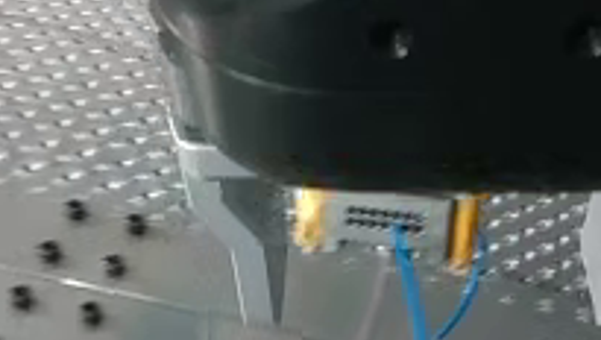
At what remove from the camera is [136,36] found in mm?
577

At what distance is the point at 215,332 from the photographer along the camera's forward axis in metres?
0.40

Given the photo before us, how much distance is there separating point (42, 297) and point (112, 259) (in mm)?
36

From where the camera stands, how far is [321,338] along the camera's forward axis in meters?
0.40

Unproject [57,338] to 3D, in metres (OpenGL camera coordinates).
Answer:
(-0.103, -0.072, -0.383)

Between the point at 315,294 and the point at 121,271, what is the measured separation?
9.0 cm

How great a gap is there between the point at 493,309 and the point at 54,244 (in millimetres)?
212

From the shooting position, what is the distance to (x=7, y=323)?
385 millimetres

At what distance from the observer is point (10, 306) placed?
39.3cm

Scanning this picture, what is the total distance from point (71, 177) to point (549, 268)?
0.25 m

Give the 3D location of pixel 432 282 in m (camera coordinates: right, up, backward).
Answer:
(0.066, -0.057, -0.441)

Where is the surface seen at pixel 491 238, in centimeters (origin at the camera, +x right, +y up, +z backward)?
(10.3, -3.7, -47.2)

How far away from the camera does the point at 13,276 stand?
1.332 feet

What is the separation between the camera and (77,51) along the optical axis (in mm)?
554

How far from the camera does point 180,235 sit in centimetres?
44.2

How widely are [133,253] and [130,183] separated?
51 mm

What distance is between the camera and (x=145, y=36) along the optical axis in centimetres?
57.8
